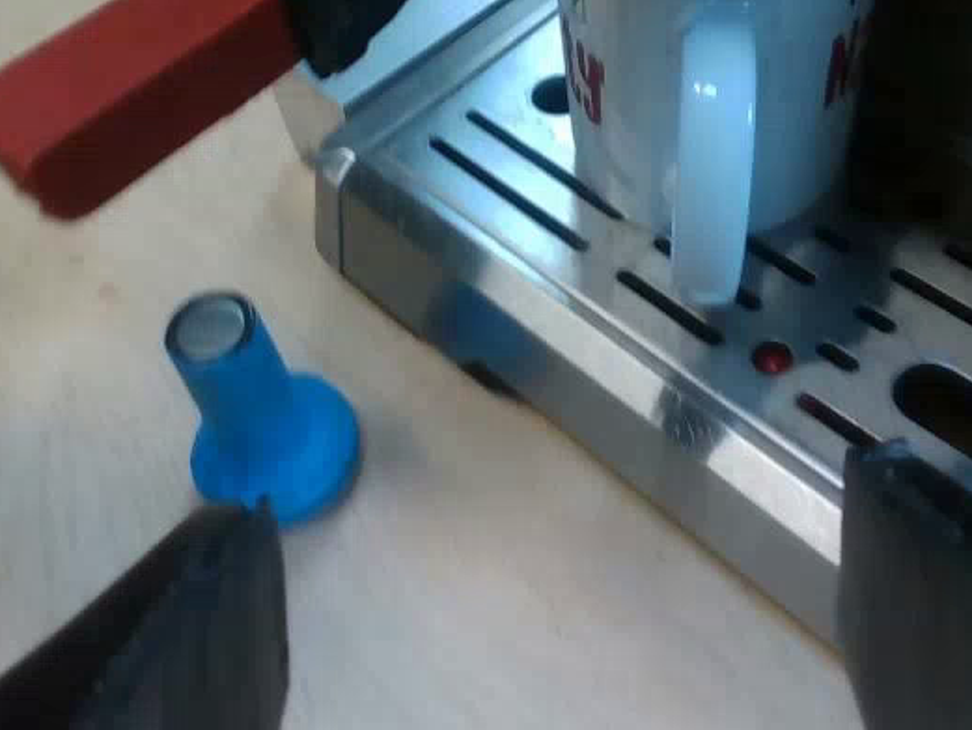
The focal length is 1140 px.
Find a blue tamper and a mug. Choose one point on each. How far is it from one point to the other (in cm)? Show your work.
Blue tamper: pixel (278, 435), depth ≈ 32.6 cm
Mug: pixel (713, 12), depth ≈ 25.2 cm
Gap across the image ≈ 15.2 cm
Depth gap = 32.6 - 25.2 = 7.4 cm
Straight-line distance = √(gap across the image² + depth gap²) = √(15.2² + 7.4²) = 16.9 cm
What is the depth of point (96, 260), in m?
0.414
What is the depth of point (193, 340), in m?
0.299
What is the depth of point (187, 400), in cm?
37.1
